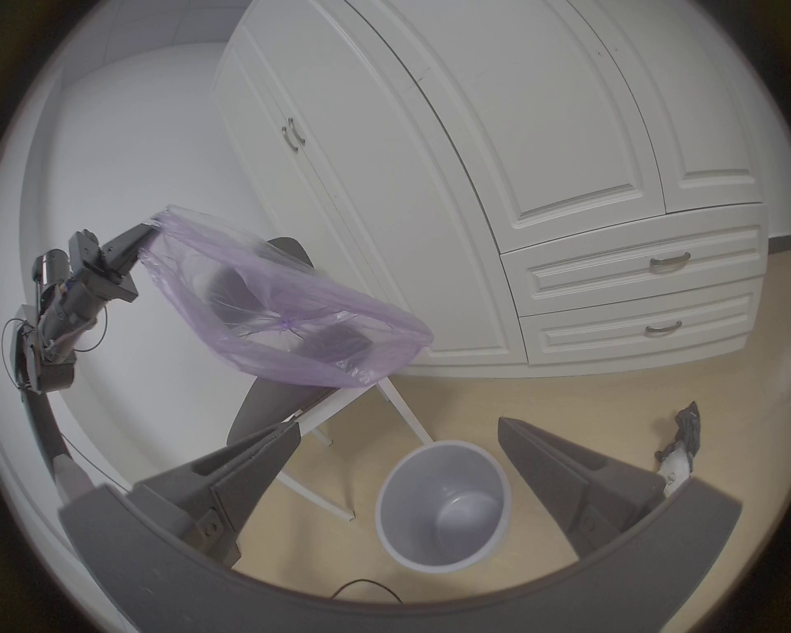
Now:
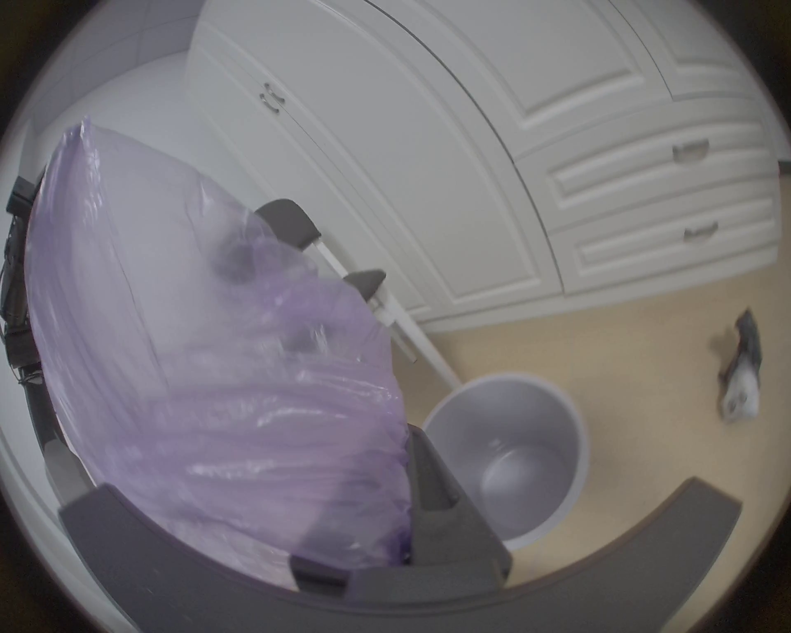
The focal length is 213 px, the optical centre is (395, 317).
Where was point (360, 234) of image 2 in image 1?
[355, 282]
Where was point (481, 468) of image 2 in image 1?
[436, 507]
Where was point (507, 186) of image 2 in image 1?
[491, 273]
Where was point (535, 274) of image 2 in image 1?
[504, 345]
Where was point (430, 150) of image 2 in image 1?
[430, 229]
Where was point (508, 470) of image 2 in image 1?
[459, 511]
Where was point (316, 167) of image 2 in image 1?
[324, 214]
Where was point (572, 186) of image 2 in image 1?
[548, 283]
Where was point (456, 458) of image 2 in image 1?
[415, 499]
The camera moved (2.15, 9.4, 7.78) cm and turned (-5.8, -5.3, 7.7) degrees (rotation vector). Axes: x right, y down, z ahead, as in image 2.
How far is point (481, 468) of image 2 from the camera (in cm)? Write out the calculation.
Same point in image 1: (436, 507)
Lens distortion: too large to triangulate
Depth by eye: about 36.2 cm
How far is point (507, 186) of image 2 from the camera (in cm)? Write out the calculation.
Same point in image 1: (491, 273)
Lens distortion: too large to triangulate
Depth by eye: about 39.4 cm
